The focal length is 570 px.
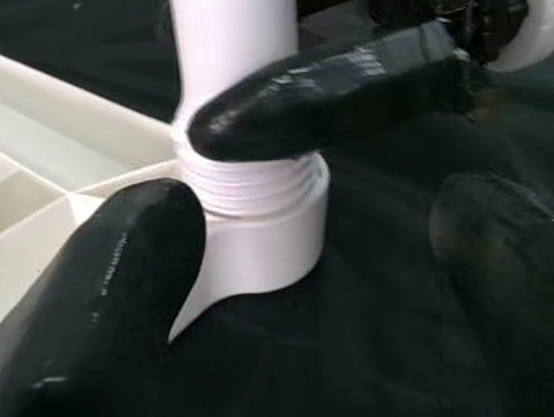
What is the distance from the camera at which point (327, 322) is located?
19.8 centimetres

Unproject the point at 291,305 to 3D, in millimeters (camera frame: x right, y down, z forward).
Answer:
(5, 34, 204)

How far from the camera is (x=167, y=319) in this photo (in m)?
0.081

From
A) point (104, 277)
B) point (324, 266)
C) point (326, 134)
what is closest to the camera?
point (104, 277)

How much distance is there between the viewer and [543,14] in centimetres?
15.5

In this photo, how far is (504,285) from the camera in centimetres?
7.7

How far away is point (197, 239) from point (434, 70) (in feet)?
0.256

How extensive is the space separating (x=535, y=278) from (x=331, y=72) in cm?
7.8

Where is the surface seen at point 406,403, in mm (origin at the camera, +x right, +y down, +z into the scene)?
(38, 57, 174)

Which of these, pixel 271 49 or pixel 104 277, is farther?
pixel 271 49

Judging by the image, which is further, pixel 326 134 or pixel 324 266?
pixel 324 266

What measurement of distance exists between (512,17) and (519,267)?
10.8 cm

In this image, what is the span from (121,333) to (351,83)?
0.090 meters

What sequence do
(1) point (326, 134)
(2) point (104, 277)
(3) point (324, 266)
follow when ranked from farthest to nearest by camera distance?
(3) point (324, 266) > (1) point (326, 134) > (2) point (104, 277)

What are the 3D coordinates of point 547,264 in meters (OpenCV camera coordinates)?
(0.033, 0.007, 0.070)

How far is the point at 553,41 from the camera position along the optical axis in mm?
161

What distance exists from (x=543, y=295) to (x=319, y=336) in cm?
13.1

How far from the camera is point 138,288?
69 millimetres

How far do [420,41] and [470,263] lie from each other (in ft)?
0.243

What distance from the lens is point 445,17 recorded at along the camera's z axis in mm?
152

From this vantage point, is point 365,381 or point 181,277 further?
point 365,381

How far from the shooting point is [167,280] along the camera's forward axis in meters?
0.080

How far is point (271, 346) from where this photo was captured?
192mm
